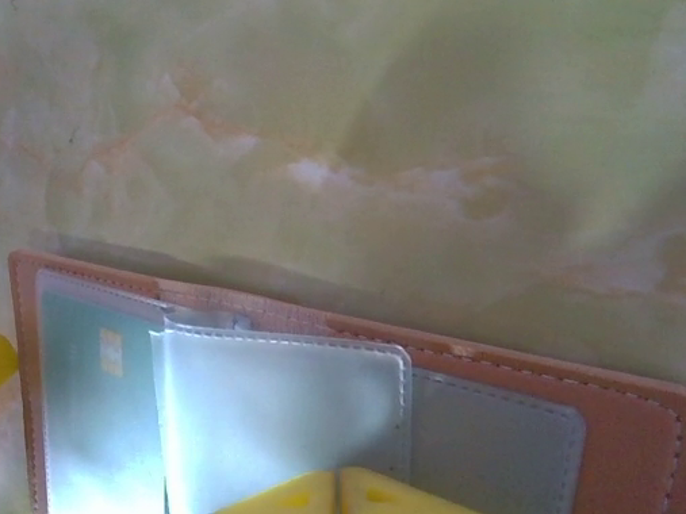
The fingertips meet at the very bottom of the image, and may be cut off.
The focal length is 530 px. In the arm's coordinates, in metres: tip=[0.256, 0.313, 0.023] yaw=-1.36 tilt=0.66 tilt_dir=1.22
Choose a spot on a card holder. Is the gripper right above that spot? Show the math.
Card holder: pixel (635, 464)
Where the gripper would land: (365, 472)
Gap right in the image ≈ 0.045 m
Gap up in the image ≈ 0.011 m
Image right, in the arm's axes = (cos(yaw), sin(yaw)) = (cos(-1.36), sin(-1.36)) = (0.209, -0.978)
Image up, in the arm's axes = (-sin(yaw), cos(yaw)) = (0.978, 0.209)
Move = gap right × image right + gap up × image up = 0.045 × (0.209, -0.978) + 0.011 × (0.978, 0.209) = (0.020, -0.042) m
Target = tip + move = (0.256, 0.313) + (0.020, -0.042) = (0.276, 0.271) m
Distance to move = √(0.020² + (-0.042)²) = 0.047 m
Lined up (within 0.02 m)? 0.047 ≥ 0.02, so no
